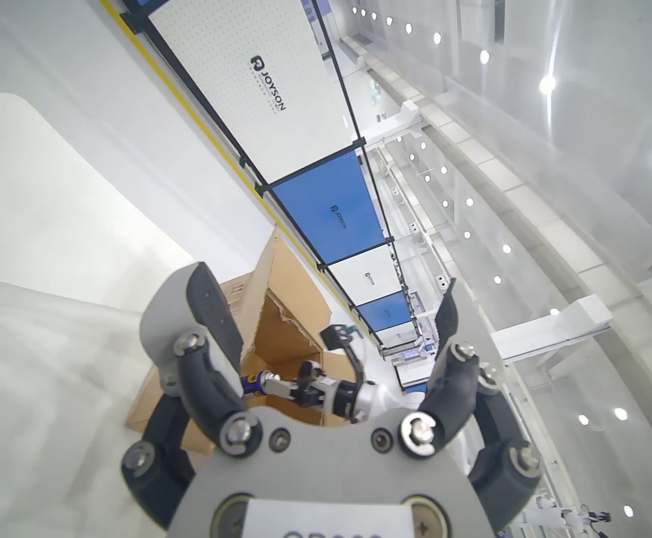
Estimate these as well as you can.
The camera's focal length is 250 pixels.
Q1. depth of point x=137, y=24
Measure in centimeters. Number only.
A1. 140.2

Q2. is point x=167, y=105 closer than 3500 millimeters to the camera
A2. Yes

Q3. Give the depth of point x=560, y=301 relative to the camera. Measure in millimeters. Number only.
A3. 6986

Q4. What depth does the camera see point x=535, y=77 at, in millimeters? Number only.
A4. 5758

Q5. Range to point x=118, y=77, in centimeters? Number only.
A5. 119.7

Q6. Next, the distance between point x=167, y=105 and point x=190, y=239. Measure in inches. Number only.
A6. 39.2

